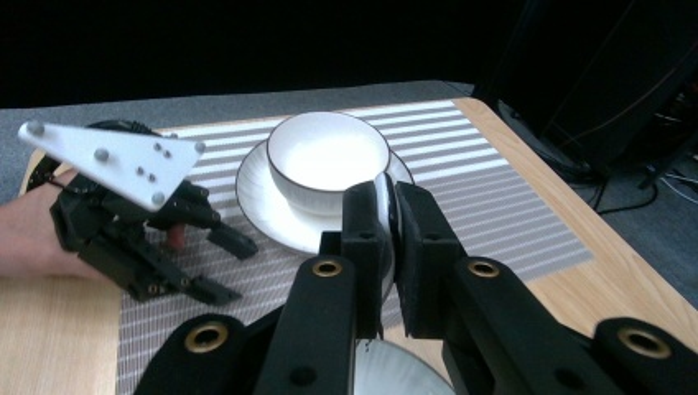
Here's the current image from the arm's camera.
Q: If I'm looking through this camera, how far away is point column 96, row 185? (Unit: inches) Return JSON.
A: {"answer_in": 8.7}
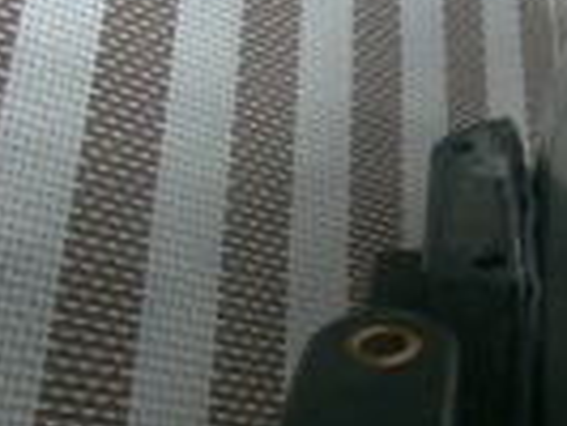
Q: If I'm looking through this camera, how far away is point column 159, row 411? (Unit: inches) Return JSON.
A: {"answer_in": 5.2}
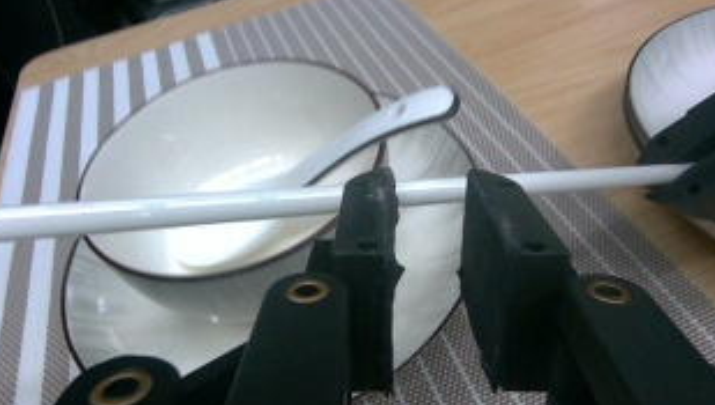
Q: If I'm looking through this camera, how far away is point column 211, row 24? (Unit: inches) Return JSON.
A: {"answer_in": 16.7}
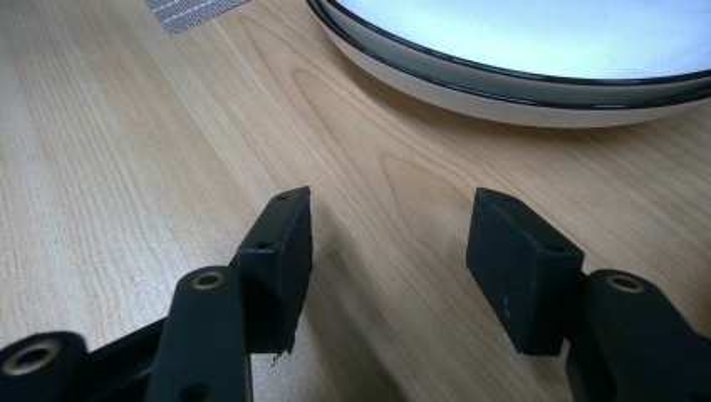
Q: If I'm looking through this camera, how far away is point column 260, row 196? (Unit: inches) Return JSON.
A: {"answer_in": 4.9}
